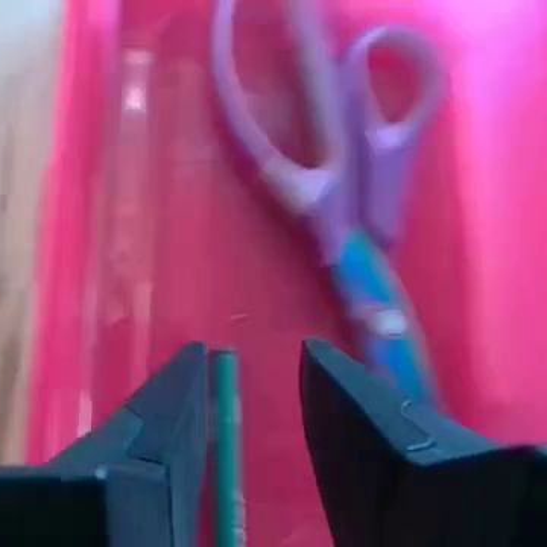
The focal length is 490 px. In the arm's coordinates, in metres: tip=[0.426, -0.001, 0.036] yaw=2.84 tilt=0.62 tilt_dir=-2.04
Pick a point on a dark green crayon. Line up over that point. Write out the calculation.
Dark green crayon: at (224, 441)
Going straight down, the gripper lands at: (227, 370)
Gap right in the picture ≈ -0.002 m
Gap up in the picture ≈ -0.018 m
Picture right, in the arm's axes = (cos(yaw), sin(yaw)) = (cos(2.84), sin(2.84)) = (-0.955, 0.297)
Picture up, in the arm's axes = (-sin(yaw), cos(yaw)) = (-0.297, -0.955)
Move = gap right · picture right + gap up · picture up = -0.002 · (-0.955, 0.297) + (-0.018) · (-0.297, -0.955) = (0.007, 0.017) m
New position = tip + move = (0.426, -0.001) + (0.007, 0.017) = (0.433, 0.016) m
Length of the move = √(0.007² + 0.017²) = 0.018 m
Lined up to begin with (within 0.02 m)? 0.018 < 0.02, so yes
